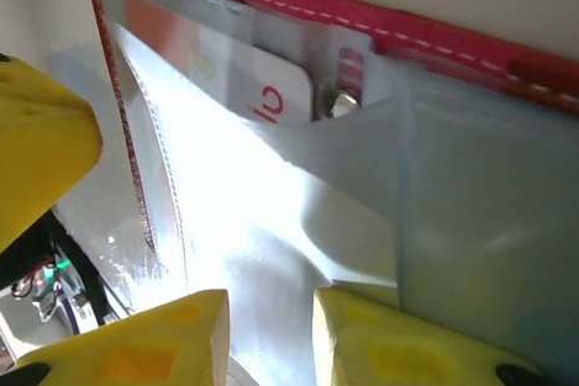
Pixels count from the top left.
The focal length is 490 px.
- How much higher or lower than the tool line is the card at (x=257, y=84), as seen by the wrist camera?
- 0.043m up.
- how much further forward from the gripper tips to the card at (x=257, y=84)
- 0.009m.
